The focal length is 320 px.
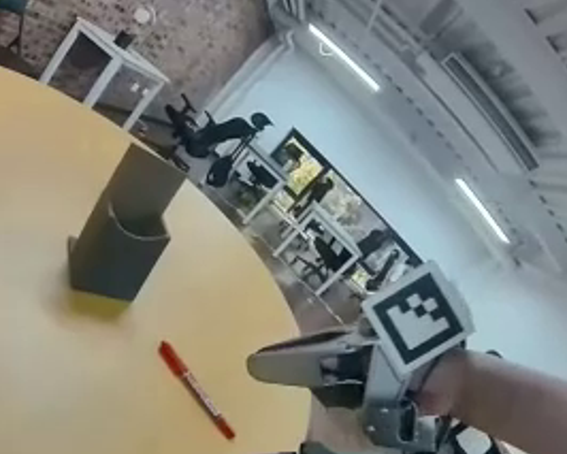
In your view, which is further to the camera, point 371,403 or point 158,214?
point 158,214

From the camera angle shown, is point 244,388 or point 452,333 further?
point 244,388

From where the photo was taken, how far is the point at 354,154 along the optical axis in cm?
476.6

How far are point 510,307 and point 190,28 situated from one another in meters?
5.38

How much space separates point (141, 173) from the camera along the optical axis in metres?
0.34

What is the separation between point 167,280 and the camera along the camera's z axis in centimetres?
45.7

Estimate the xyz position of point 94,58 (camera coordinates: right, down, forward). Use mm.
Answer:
(-1585, -1494, 2487)

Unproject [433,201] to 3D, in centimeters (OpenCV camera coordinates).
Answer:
(225.3, -44.3, 463.7)

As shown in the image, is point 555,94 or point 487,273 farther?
point 487,273

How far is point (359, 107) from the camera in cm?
470.3

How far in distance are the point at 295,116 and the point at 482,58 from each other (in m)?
2.83

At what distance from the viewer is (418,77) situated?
127.44 inches

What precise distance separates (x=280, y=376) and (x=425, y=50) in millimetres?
3536

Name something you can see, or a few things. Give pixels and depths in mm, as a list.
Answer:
- holder (124,233): 320 mm
- marker (195,388): 317 mm

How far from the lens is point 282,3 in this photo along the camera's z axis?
4.18 m

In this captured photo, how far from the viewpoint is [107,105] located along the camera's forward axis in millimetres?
3096

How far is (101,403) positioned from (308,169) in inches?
186.58

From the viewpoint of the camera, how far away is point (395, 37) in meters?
2.96
